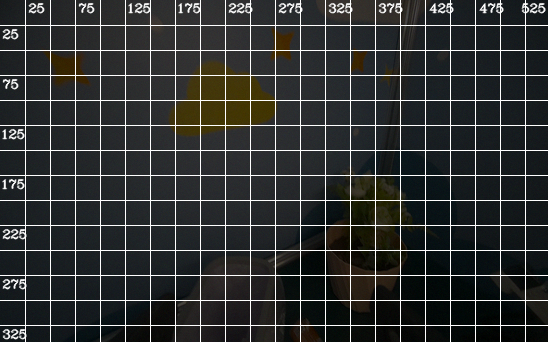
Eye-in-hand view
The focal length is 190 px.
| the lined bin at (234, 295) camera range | 15.5 inches. |
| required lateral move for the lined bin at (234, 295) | Left. |
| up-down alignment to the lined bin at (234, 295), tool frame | 11.0 inches down. |
